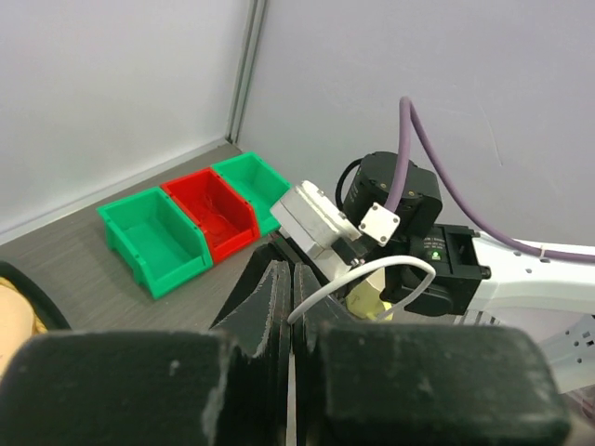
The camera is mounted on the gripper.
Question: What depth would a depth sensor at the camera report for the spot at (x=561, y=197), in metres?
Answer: 0.625m

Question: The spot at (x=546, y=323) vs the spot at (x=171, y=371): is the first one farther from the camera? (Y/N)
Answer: Y

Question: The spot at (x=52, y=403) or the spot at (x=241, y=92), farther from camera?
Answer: The spot at (x=241, y=92)

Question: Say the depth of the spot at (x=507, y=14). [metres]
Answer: 0.552m

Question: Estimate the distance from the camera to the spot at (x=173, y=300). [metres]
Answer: 0.630m

